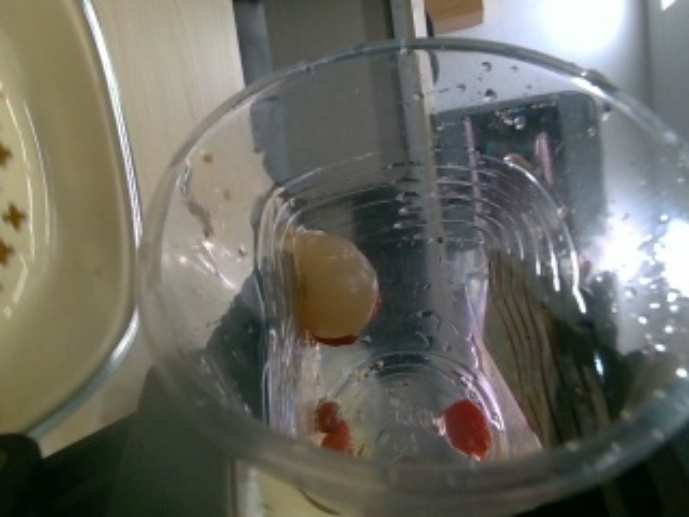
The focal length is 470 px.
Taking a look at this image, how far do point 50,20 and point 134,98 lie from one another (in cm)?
23.0

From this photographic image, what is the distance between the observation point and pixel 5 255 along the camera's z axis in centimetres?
13.7

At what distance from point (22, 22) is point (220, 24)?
1.282 ft

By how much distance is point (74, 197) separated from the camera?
0.489 feet

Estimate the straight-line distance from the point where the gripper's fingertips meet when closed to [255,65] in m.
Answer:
1.98

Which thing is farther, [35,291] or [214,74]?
[214,74]

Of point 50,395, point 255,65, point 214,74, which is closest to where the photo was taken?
point 50,395

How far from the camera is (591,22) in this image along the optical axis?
2.55 m

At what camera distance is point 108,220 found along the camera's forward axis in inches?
5.89

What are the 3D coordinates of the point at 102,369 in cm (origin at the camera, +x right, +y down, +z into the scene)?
(-6.8, 3.1, 13.2)

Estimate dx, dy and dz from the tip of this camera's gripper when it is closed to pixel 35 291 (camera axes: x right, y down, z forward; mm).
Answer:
(-104, 1, 29)

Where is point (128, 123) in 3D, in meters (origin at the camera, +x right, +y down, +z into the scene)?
(-0.159, -0.099, 0.344)

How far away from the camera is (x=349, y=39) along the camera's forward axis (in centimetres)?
170.1

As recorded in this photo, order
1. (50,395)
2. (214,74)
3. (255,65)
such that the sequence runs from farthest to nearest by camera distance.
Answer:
(255,65) → (214,74) → (50,395)

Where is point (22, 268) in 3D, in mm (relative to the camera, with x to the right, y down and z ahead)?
(-96, 3, 140)

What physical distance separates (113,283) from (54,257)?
0.02 metres

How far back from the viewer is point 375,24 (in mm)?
1669

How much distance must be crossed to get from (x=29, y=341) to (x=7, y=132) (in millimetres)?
63

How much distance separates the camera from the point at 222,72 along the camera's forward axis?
0.48m

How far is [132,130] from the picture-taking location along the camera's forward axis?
34.7 centimetres

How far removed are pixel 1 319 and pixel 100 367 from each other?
0.102ft

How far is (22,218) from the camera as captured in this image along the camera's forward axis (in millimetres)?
142

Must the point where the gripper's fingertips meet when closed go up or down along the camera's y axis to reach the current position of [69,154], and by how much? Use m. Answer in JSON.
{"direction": "up", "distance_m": 0.042}

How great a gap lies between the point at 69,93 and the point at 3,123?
2.1cm

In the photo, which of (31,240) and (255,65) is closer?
(31,240)

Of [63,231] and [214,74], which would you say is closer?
[63,231]
